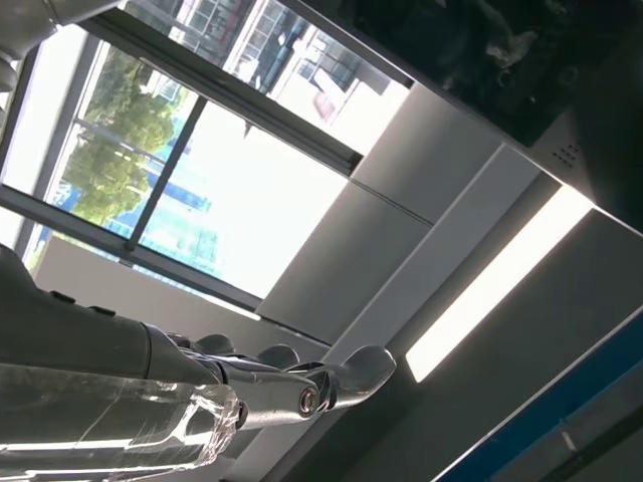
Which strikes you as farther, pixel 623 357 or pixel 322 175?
pixel 322 175

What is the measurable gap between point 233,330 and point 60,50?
2.18m

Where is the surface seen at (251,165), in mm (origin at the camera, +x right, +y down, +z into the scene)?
(-461, -498, 2926)

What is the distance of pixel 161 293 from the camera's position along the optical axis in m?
3.18

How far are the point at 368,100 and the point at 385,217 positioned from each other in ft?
2.50

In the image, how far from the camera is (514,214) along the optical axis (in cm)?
287.0

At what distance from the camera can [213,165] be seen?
9.552 ft

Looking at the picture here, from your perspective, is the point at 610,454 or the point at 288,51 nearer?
the point at 610,454

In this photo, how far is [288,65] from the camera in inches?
105.99

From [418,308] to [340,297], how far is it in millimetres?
559

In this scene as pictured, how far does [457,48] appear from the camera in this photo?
413 mm

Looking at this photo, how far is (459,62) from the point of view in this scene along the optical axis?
1.378 feet

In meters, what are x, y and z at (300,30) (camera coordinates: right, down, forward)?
(-0.123, -1.228, 2.610)

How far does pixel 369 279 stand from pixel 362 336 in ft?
1.48

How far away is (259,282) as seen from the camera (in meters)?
3.34

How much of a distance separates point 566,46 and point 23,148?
3182 millimetres

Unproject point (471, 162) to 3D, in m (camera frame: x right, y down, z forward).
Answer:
(0.923, -0.489, 2.865)

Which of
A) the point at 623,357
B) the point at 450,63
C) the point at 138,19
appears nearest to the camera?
the point at 450,63

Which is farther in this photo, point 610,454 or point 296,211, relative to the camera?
point 296,211

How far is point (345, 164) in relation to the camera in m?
2.96

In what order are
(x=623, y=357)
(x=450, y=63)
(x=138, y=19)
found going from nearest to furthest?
(x=450, y=63)
(x=623, y=357)
(x=138, y=19)

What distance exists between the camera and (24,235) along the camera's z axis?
115.04 inches

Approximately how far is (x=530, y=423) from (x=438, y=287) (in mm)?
1559
